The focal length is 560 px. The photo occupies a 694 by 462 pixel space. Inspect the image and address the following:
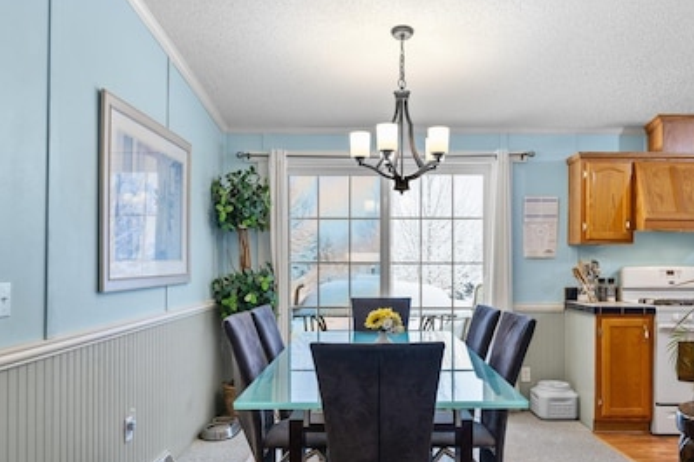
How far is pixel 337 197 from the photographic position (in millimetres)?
4950

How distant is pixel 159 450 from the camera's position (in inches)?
125

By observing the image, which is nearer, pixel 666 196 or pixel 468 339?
pixel 468 339

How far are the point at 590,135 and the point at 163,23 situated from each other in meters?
3.53

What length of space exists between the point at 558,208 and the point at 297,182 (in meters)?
2.31

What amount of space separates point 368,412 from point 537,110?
3.46m

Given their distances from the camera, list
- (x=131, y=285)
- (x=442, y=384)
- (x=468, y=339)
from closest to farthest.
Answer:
(x=442, y=384)
(x=131, y=285)
(x=468, y=339)

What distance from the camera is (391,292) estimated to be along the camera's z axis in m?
4.89

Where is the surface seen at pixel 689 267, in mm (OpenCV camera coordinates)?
(2889, 310, 4467)

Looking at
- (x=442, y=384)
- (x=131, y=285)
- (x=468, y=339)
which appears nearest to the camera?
(x=442, y=384)

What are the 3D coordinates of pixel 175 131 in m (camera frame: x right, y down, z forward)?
(-1.07, -0.62, 3.66)

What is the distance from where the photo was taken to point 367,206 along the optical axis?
194 inches

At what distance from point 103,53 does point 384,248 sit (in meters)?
2.81

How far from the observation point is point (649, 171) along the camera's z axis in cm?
436

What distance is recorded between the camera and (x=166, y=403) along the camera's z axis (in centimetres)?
333

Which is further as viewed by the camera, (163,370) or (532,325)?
(163,370)

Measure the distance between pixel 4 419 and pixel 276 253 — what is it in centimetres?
304

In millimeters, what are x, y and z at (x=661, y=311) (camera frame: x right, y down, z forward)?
(2390, 610, 4014)

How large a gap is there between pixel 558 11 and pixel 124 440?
10.3ft

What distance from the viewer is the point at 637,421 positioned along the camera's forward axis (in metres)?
3.95

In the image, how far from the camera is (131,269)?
289 cm

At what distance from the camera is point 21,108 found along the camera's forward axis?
2.01 m

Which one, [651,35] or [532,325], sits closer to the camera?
[532,325]
